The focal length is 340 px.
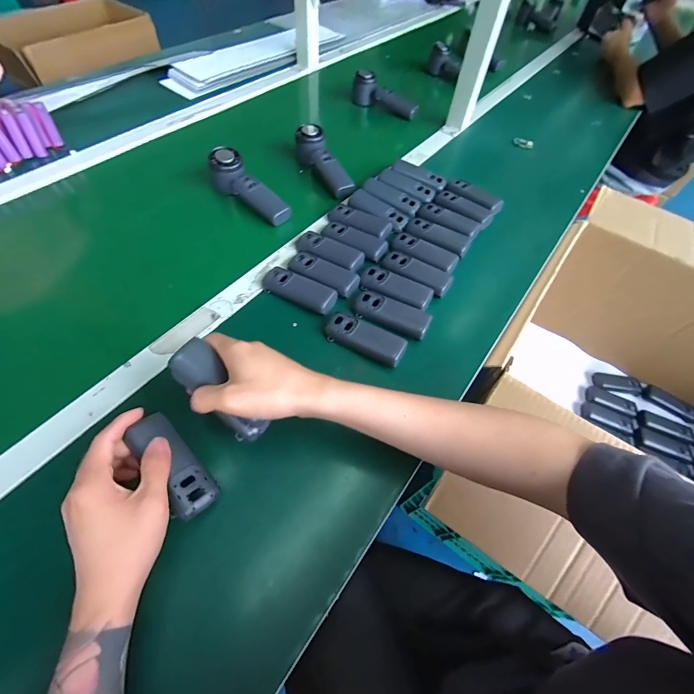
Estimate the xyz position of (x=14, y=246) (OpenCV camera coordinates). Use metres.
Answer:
(-0.786, -0.237, 0.814)

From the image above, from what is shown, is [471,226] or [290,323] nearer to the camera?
[290,323]

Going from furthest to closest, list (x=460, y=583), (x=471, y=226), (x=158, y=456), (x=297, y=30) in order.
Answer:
(x=297, y=30), (x=471, y=226), (x=460, y=583), (x=158, y=456)

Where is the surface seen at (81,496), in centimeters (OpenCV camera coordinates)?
(-20.9, 11.8, 27.1)

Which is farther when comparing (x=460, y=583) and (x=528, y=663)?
(x=460, y=583)

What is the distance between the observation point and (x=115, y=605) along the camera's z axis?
0.250 metres

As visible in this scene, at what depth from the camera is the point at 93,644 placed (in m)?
0.237

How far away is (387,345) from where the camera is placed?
0.432 meters

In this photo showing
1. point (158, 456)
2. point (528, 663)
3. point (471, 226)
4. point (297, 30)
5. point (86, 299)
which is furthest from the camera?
point (86, 299)

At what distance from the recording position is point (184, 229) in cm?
107.1

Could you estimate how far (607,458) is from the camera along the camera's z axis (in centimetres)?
27.1

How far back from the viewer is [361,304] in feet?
1.531

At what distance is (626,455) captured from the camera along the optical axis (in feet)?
0.902

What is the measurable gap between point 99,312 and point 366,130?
36.11 inches

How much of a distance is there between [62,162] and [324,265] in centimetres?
52.3

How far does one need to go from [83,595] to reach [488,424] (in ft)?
1.118

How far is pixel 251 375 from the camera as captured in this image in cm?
30.3

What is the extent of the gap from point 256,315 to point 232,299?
0.044 m

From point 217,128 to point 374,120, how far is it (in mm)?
430

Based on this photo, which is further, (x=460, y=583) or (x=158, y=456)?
(x=460, y=583)

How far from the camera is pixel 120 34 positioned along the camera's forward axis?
101.0cm

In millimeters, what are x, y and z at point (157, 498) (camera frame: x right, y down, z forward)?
(-158, 126, 287)

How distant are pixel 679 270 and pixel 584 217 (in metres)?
0.193
